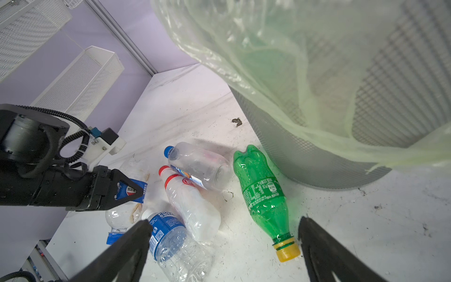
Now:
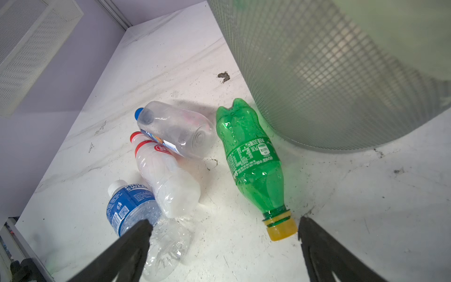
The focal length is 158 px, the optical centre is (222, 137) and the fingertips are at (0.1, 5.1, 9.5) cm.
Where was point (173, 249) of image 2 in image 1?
[198, 270]
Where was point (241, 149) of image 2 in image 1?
[254, 186]
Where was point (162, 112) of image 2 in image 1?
[190, 152]
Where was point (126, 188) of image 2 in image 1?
[159, 215]
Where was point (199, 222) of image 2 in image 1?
[218, 247]
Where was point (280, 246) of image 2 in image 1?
[287, 268]
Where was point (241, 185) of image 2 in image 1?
[255, 215]
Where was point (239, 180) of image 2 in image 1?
[253, 211]
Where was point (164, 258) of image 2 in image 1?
[191, 277]
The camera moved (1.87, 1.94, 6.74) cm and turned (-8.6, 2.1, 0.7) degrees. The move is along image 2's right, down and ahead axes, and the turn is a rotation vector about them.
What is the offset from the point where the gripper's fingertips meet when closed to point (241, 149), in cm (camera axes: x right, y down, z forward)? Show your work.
Match in image 1: (254, 186)
Lens distortion: small, but non-square pixels can throw off triangulation
Depth by eye ≈ 18.1 cm
Right of the camera = (x - centre x) * depth / focal length = (241 - 222) * 18.1 / 158 = 2.2 cm
Down from the camera = (y - centre y) * depth / focal length = (149 - 137) * 18.1 / 158 = 1.4 cm
From the fingertips = (right, down, depth) - fingertips = (2.2, 1.4, 18.1) - (0.1, 5.1, 9.5) = (2.1, -3.7, 8.6) cm
Would the fingertips close on that exact spot? no
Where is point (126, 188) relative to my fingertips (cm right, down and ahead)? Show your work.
Match in image 1: (159, 215)
Lens distortion: small
Corrected for the turn = (159, 215) rotated by (8.6, -2.1, -0.7) degrees = (157, 189)
Disparity in x = 157 - 126 = 31 px
Pixels from centre = 157 - 222 = -65 px
Depth = (focal length * move right - pixels from centre * move ahead) / disparity = (158 * 1.87 - (-65) * 6.74) / 31 = (295.46 - (-438.1)) / 31 = 733.56 / 31 = 23.7 cm
Right of the camera ≈ -14.5 cm
Down from the camera ≈ 7.1 cm
From the fingertips = (right, down, depth) - fingertips = (-14.5, 7.1, 23.7) - (0.1, 5.1, 9.5) = (-14.6, 2.0, 14.2) cm
Would the fingertips close on that exact spot? no
